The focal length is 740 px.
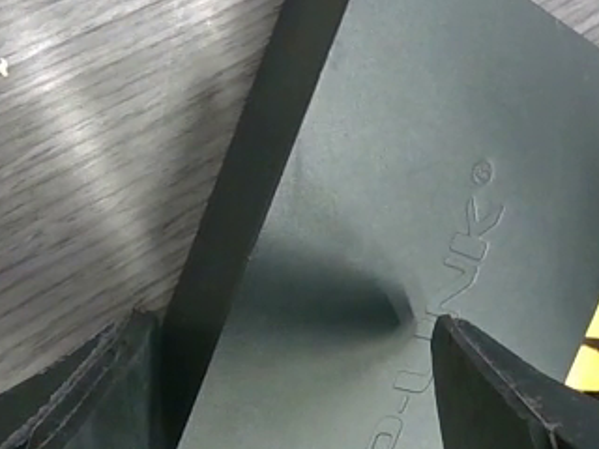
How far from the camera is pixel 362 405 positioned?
15.2 centimetres

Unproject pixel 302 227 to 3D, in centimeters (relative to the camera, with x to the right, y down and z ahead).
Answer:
(0.1, 0.1, 13.5)

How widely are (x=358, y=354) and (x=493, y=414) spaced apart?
0.160ft

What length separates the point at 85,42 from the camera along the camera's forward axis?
133mm

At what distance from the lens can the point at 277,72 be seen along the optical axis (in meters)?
0.142

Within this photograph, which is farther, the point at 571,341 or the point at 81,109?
the point at 571,341

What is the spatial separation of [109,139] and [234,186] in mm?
25

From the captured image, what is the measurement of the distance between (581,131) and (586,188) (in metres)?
0.013

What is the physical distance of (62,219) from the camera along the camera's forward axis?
139 millimetres

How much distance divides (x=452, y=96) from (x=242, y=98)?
1.65 inches

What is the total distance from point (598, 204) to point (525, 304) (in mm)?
29

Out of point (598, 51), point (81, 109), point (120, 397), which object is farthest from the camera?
point (598, 51)

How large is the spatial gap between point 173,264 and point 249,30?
50 mm

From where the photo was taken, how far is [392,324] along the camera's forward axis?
0.150 m

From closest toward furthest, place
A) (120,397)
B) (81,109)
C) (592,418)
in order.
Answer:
(592,418)
(120,397)
(81,109)

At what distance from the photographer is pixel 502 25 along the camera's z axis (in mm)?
143

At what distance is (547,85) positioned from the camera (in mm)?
153

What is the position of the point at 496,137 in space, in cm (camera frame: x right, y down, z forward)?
(4.0, -1.8, 15.0)

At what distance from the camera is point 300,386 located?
0.144m

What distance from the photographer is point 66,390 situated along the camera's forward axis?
0.329 feet

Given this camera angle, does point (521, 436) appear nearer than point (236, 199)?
Yes

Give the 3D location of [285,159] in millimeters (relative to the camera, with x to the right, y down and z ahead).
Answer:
(-2, -11, 131)

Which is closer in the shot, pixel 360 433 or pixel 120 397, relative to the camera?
pixel 120 397
